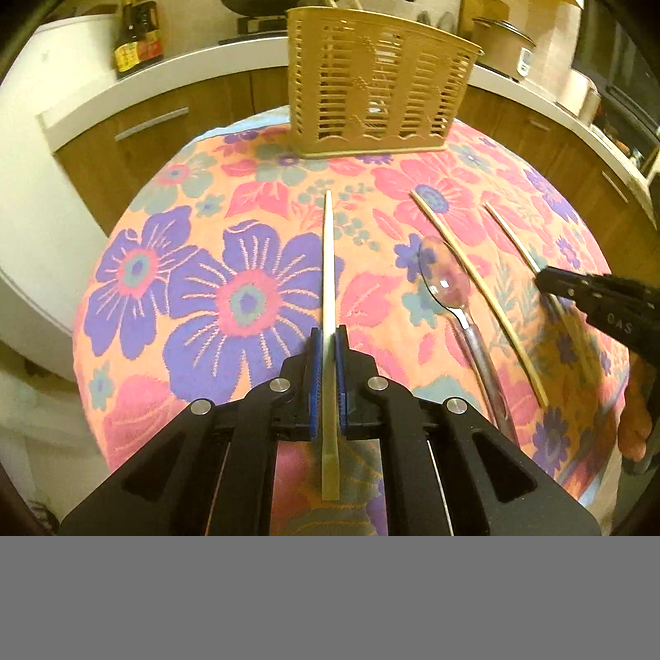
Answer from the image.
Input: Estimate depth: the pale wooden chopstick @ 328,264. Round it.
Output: Depth: 15cm.
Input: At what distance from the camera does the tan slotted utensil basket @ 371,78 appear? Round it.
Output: Roughly 17cm from the viewpoint.
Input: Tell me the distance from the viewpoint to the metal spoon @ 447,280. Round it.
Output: Roughly 16cm from the viewpoint.
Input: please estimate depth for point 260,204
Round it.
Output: 18cm.
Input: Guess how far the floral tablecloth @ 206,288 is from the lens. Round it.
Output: It's roughly 14cm from the lens.
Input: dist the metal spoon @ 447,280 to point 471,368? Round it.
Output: That's roughly 6cm.
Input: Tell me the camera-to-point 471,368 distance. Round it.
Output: 12cm from the camera.
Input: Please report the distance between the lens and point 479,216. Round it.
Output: About 20cm from the camera.
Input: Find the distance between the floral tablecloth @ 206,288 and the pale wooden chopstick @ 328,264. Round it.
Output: It comes to 8cm.
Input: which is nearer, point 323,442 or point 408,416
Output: Closer: point 408,416
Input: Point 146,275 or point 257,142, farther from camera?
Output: Probably point 257,142.
